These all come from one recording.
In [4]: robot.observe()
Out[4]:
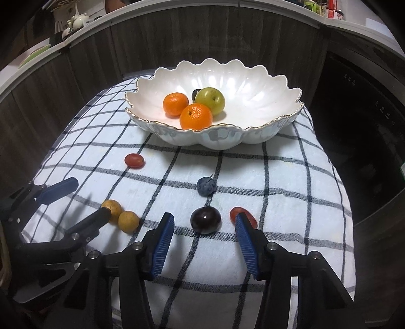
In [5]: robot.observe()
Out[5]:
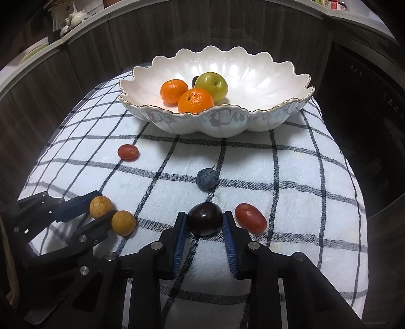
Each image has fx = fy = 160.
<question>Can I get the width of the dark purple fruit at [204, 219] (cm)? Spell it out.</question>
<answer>three centimetres</answer>
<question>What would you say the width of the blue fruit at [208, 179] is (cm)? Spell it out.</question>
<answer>two centimetres</answer>
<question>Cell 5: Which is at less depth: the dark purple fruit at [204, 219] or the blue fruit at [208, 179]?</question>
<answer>the dark purple fruit</answer>
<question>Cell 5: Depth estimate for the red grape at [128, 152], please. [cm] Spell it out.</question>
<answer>seventeen centimetres</answer>
